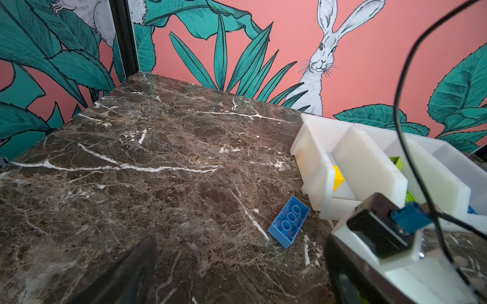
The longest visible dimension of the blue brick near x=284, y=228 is 7 cm.
